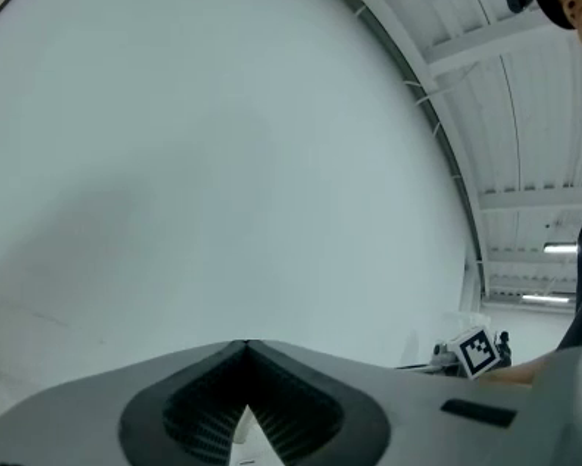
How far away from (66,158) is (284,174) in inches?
20.56

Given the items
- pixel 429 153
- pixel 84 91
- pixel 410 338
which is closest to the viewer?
pixel 84 91

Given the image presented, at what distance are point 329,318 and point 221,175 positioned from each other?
0.567 meters

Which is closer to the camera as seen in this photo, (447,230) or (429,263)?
(429,263)

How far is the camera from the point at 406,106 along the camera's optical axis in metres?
1.467

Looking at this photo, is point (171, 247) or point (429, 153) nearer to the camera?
point (171, 247)

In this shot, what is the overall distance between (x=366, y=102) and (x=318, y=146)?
0.547 metres

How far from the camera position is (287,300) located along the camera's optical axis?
0.607 m

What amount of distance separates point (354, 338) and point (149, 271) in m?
0.783

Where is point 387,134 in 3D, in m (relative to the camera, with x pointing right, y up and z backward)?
(0.532, 0.524, -1.142)

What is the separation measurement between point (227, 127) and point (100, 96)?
0.298 meters

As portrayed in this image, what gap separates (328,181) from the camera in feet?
2.474

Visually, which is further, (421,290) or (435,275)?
(435,275)

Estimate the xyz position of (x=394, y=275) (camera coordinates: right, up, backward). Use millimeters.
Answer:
(515, -207, -1079)

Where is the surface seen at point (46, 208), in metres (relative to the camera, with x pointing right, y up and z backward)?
(-0.420, 0.047, -0.245)

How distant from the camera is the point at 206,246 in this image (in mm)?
457

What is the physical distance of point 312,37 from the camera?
0.797m

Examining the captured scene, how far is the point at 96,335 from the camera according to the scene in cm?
29.1

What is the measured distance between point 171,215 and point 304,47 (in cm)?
84.5

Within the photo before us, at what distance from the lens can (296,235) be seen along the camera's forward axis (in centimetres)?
63.8

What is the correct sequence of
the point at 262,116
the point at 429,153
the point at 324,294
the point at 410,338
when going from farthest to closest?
the point at 429,153 → the point at 410,338 → the point at 324,294 → the point at 262,116

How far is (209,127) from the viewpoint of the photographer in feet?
1.552

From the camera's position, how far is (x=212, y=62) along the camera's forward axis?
1.585 feet
